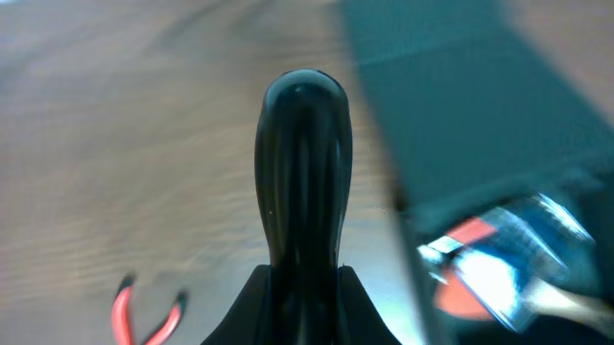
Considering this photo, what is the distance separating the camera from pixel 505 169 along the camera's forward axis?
0.877ft

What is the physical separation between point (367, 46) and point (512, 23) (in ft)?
0.560

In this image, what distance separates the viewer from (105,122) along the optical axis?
0.340 meters

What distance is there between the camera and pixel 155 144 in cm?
34.0

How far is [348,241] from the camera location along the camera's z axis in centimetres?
33.6

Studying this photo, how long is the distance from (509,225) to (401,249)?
11.2 centimetres

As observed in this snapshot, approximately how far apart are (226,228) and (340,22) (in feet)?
0.857

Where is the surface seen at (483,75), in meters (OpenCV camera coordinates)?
(0.180, -0.101, 0.320)

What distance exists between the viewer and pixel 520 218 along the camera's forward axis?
32.0cm

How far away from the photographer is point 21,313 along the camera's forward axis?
326mm

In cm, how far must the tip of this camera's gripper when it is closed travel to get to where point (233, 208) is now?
25.4

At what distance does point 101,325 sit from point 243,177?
8.50 inches

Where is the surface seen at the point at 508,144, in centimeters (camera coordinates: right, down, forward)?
(18.0, -2.6, 27.9)

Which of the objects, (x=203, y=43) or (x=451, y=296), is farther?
(x=203, y=43)

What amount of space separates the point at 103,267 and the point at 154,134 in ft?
0.502

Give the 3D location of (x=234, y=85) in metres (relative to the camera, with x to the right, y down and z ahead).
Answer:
(-0.083, -0.097, 0.345)

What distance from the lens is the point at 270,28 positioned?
1.145ft

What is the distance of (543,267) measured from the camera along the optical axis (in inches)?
12.52

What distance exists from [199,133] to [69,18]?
198mm

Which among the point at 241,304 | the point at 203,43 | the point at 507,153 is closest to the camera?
the point at 241,304

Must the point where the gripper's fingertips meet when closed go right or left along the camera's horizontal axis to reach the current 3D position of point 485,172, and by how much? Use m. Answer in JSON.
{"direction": "right", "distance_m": 0.154}

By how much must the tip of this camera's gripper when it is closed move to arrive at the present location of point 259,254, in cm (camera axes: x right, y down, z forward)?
(-5.3, 5.3, 23.8)

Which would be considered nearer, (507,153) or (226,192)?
(507,153)

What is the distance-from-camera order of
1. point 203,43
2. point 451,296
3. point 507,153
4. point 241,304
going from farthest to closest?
point 203,43 > point 451,296 > point 507,153 > point 241,304

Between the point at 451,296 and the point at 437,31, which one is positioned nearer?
the point at 451,296

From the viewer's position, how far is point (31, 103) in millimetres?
341

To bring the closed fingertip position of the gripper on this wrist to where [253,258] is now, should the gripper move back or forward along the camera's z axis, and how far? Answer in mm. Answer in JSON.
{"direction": "forward", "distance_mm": 238}
